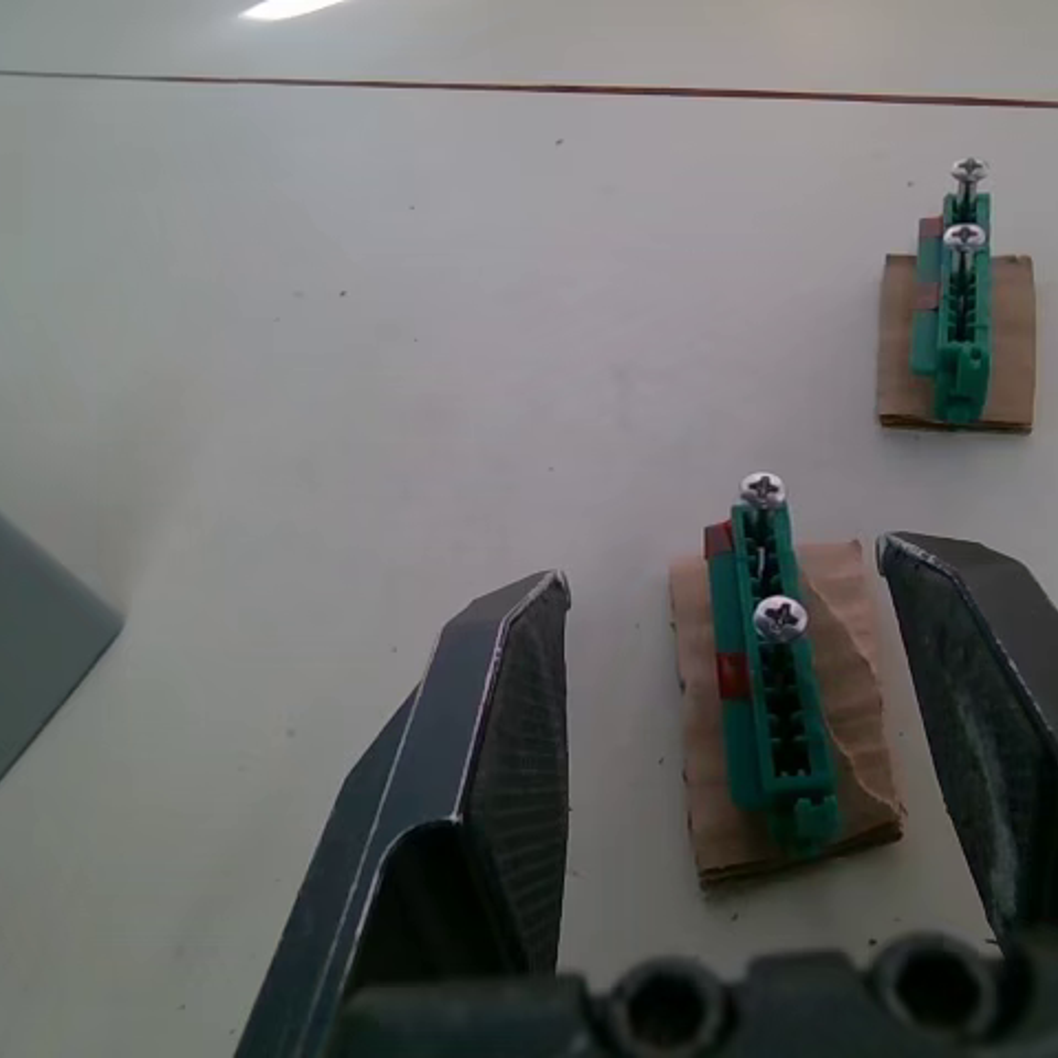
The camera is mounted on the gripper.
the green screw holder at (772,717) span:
46 mm
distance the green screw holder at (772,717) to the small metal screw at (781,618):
12 mm
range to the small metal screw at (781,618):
106 mm
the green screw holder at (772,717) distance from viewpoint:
103 mm
